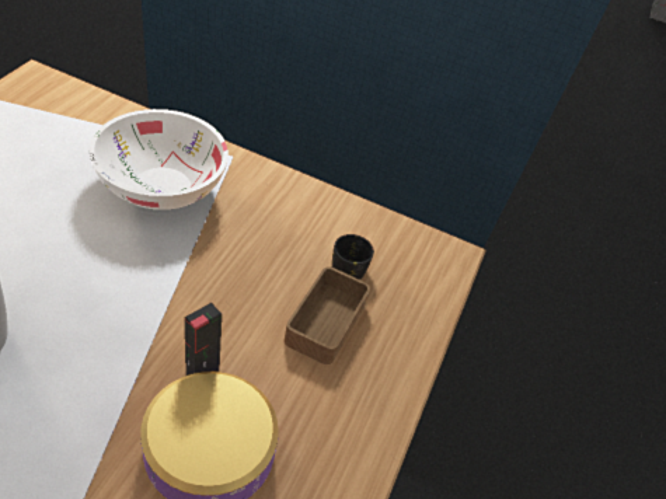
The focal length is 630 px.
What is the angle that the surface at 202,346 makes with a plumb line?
about 0 degrees
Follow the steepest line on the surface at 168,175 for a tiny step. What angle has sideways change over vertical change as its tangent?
about 89 degrees
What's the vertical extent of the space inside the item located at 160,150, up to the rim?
about 3.9cm
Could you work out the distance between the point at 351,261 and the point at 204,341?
about 18.1cm
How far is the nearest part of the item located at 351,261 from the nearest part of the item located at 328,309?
about 0.8cm
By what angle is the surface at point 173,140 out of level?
about 51 degrees
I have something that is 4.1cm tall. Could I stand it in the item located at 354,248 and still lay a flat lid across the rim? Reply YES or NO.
NO
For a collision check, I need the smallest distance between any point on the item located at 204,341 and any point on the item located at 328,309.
about 5.7cm
